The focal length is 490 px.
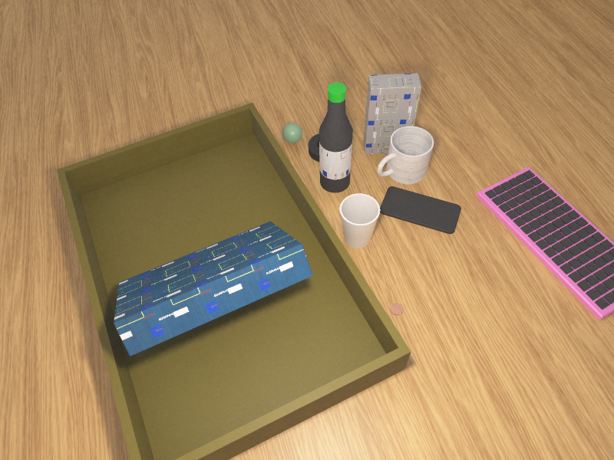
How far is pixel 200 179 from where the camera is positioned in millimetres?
1001

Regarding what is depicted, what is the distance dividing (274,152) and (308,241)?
0.189 meters

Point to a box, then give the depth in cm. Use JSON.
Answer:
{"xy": [206, 285], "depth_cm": 68.0}

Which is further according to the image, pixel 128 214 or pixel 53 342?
pixel 128 214

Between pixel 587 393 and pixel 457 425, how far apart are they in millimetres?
206

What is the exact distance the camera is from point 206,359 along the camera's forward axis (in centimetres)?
78.4

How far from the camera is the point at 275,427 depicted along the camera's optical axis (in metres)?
0.685

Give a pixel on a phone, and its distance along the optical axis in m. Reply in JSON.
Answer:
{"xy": [420, 209], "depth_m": 0.932}

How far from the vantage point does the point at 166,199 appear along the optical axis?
973mm

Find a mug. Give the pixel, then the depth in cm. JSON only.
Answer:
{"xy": [407, 164], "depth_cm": 93.3}

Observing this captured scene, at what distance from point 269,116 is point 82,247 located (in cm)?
49.3

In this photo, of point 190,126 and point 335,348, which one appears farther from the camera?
point 190,126

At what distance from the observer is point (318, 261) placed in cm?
88.1

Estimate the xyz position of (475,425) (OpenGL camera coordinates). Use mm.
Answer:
(244, -284, -716)

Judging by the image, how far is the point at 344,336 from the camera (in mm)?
798

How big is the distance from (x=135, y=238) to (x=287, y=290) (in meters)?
0.309

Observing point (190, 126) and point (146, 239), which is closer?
point (146, 239)

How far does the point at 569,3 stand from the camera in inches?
51.84

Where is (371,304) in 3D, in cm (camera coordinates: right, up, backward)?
(9.8, -11.4, -75.2)

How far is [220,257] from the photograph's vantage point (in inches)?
30.37
